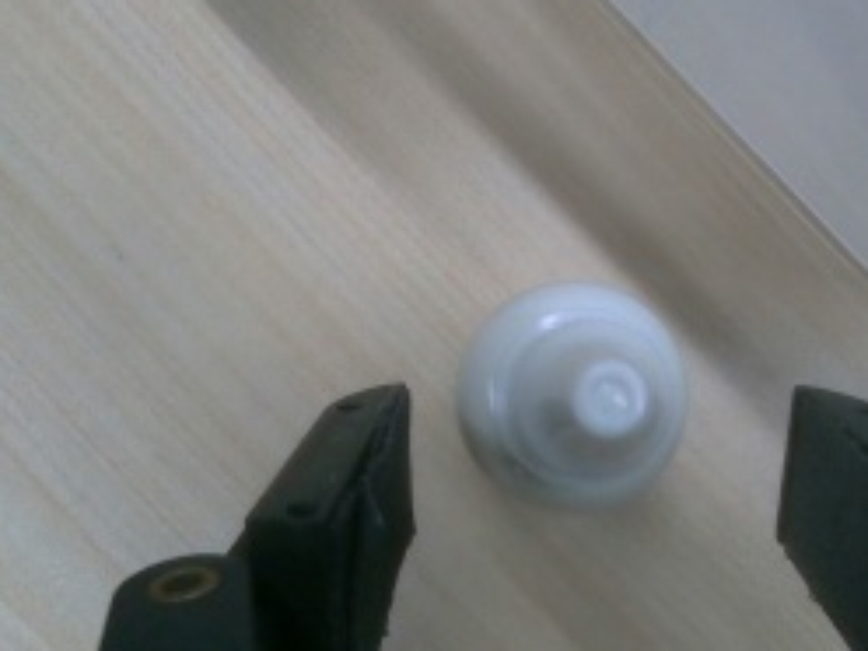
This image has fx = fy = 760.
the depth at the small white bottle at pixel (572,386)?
About 0.138 m.
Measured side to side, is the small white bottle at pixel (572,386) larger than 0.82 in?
yes
